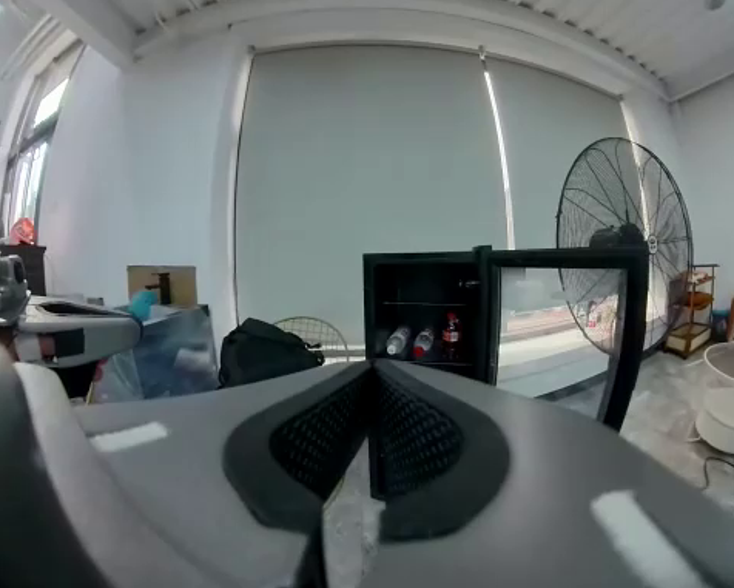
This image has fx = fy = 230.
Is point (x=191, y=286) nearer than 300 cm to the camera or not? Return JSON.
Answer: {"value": true}
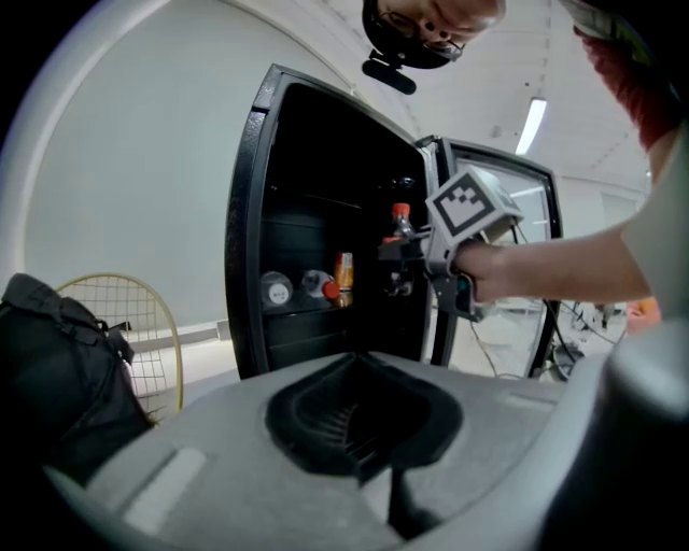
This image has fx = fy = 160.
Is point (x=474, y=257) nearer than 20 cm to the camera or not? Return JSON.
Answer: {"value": true}
